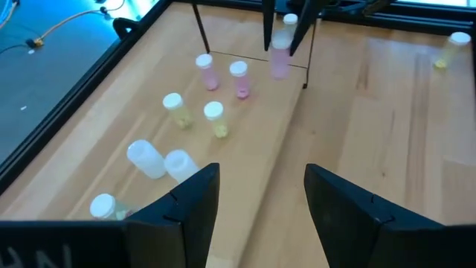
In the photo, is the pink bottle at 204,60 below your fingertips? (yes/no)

No.

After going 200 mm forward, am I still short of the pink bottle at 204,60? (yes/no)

Yes.

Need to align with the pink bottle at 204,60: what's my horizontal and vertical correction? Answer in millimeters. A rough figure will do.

left 68 / up 38

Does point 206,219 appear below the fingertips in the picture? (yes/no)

Yes.

